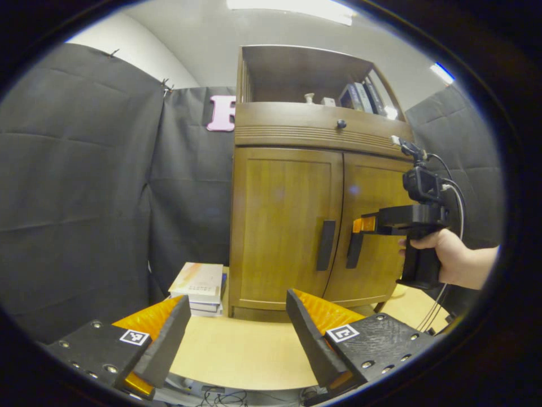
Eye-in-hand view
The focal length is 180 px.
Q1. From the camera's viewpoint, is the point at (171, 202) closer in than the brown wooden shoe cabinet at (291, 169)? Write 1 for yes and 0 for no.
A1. 0

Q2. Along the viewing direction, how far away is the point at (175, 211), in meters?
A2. 0.937

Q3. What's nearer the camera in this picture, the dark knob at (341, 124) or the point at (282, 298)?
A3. dark knob at (341, 124)

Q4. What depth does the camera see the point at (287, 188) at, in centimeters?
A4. 46.1

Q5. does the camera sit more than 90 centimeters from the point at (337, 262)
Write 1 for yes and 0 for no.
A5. 0

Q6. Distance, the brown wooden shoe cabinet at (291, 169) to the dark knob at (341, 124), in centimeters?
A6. 20.9

